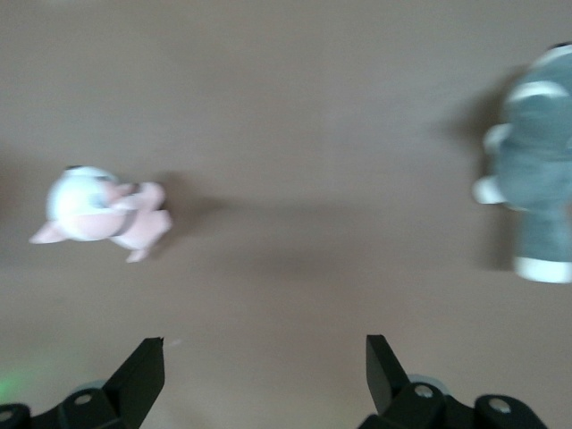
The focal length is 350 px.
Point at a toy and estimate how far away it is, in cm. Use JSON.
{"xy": [529, 147], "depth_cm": 38.9}
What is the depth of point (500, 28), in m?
0.463
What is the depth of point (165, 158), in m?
0.620
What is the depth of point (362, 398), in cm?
61.2
